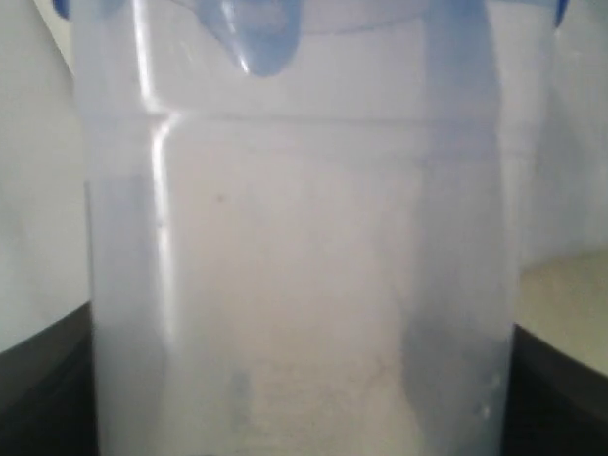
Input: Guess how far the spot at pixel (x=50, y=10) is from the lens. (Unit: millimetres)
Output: 458
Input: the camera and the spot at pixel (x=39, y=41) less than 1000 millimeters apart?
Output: yes
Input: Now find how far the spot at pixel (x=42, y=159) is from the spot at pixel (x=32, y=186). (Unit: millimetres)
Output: 29
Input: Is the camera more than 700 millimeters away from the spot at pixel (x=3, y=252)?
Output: no
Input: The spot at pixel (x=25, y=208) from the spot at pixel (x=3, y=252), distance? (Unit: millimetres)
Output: 43
